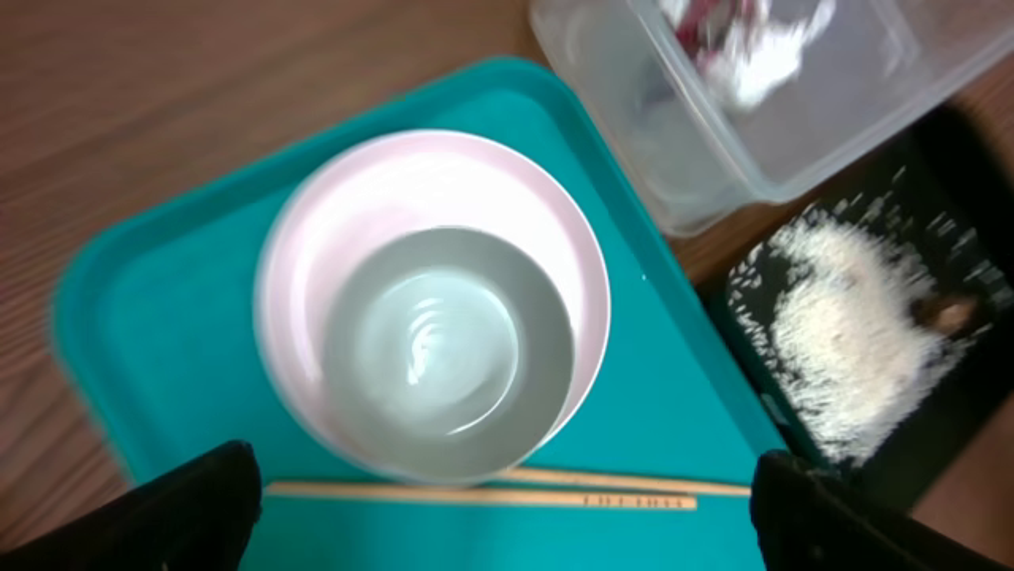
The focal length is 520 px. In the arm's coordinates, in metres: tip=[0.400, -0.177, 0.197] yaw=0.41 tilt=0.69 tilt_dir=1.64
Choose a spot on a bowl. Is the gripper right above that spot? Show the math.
Bowl: at (436, 349)
Where the gripper would land: (413, 412)
Gap right in the image ≈ 0.012 m
Gap up in the image ≈ 0.034 m
Image right, in the arm's axes = (cos(yaw), sin(yaw)) = (cos(0.41), sin(0.41)) = (0.917, 0.399)
Image up, in the arm's axes = (-sin(yaw), cos(yaw)) = (-0.399, 0.917)
Move = gap right · image right + gap up · image up = 0.012 · (0.917, 0.399) + 0.034 · (-0.399, 0.917) = (-0.003, 0.036) m
Goal = tip + move = (0.400, -0.177) + (-0.003, 0.036) = (0.397, -0.141) m
Distance to move = √((-0.003)² + 0.036²) = 0.036 m
Lined up (within 0.02 m)? 0.036 ≥ 0.02, so no
